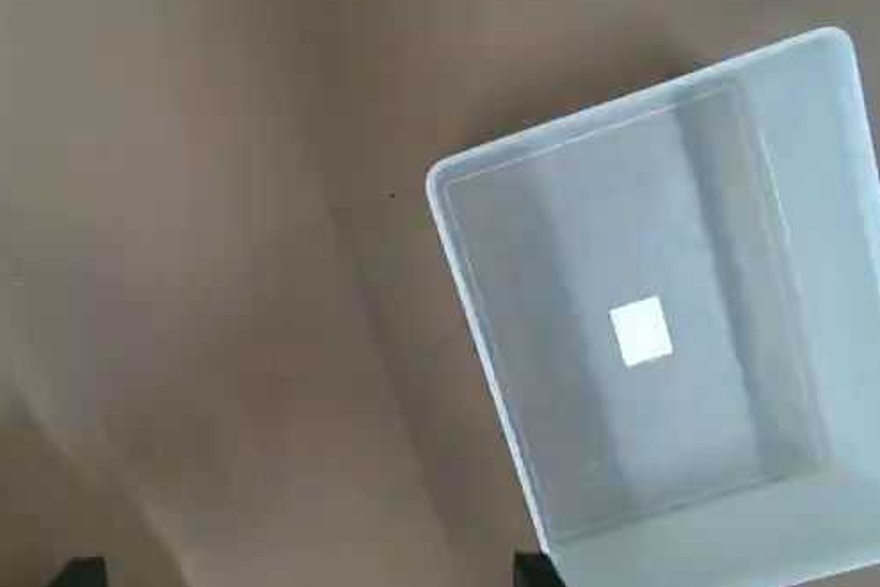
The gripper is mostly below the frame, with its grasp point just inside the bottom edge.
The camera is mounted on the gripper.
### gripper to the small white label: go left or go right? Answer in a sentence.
I'm going with right.

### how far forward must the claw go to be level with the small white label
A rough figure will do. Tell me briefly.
About 35 cm.

